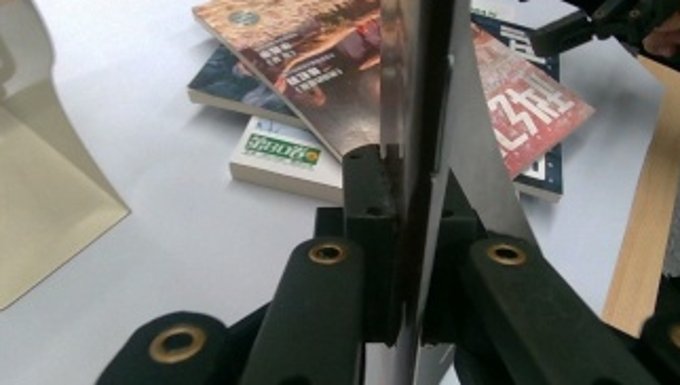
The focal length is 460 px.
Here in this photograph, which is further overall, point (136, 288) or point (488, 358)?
point (136, 288)

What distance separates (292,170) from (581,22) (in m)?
0.229

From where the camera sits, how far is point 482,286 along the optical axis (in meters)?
0.069

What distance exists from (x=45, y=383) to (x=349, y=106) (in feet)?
0.740

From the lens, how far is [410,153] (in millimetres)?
71

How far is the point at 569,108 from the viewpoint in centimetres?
33.0

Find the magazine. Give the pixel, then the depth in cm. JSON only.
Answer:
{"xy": [334, 62], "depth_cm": 33.3}

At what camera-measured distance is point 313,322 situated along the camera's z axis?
2.40 inches

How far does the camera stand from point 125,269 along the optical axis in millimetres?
261

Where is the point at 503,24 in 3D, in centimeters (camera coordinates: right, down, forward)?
(14.6, -14.9, 39.9)

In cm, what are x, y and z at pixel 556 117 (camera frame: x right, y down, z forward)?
(15.7, -5.4, 32.3)

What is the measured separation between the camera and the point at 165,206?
11.31 inches

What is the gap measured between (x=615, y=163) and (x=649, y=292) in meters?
0.102

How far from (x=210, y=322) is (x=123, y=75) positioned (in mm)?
338

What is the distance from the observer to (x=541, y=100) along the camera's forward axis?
0.332 meters

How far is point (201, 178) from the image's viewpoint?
0.302 m

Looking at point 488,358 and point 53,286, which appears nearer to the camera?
point 488,358
